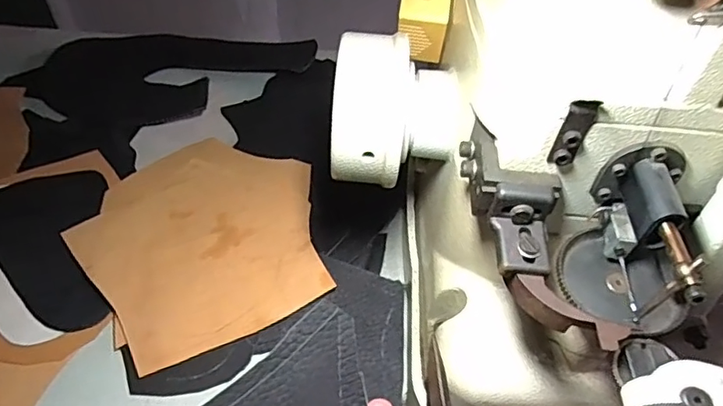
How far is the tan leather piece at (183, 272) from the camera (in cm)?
43.8
